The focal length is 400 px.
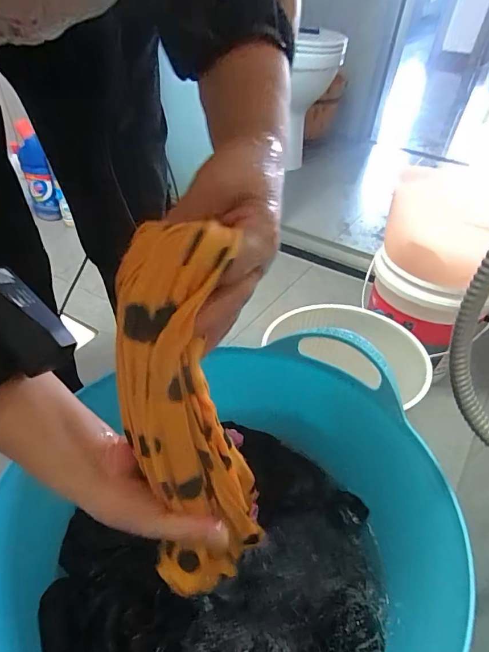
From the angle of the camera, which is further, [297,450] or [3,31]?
[297,450]

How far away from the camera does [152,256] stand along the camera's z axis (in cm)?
20.9

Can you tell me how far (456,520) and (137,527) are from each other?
0.267 metres

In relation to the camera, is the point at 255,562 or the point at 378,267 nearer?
the point at 255,562

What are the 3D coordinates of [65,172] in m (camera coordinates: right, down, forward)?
(-0.231, -0.182, 0.560)

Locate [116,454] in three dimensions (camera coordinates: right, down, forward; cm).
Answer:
(-9.4, 9.7, 27.4)

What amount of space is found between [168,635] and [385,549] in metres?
0.257

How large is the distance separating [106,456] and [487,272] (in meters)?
0.277

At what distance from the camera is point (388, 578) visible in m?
0.391

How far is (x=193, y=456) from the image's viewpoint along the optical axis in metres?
0.249

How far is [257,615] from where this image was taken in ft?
1.192

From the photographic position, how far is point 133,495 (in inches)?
10.23

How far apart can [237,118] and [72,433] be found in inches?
9.38

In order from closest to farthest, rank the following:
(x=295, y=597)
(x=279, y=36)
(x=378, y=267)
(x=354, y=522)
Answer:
1. (x=279, y=36)
2. (x=295, y=597)
3. (x=354, y=522)
4. (x=378, y=267)

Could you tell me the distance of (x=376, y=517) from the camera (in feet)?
1.436

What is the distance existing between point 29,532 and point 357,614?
0.348 meters

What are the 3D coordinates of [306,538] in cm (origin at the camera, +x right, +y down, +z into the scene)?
(7.5, 25.9, 43.2)

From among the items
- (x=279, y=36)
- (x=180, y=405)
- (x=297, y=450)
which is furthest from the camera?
(x=297, y=450)

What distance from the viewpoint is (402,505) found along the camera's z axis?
398mm

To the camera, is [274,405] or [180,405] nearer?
[180,405]

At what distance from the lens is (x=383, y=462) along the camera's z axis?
1.409ft

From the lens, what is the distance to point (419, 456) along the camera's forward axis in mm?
381

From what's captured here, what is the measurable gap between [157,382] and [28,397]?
0.332 feet
